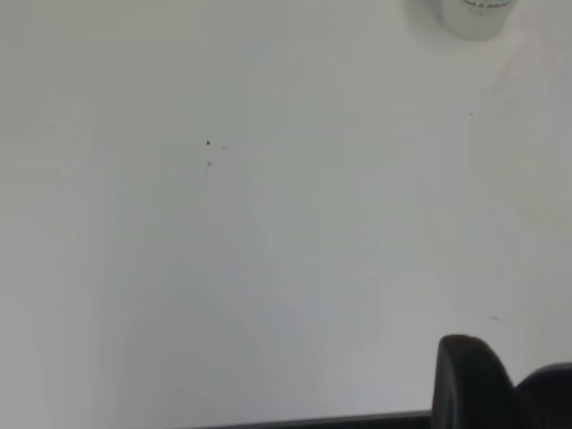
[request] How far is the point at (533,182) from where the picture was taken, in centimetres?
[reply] 54.5 centimetres
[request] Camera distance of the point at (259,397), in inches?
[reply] 18.3 inches
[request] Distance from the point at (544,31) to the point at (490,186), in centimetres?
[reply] 17.6 centimetres
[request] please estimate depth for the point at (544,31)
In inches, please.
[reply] 24.4 inches
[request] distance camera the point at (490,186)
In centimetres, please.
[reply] 54.4 centimetres
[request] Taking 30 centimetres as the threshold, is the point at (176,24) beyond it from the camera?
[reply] yes
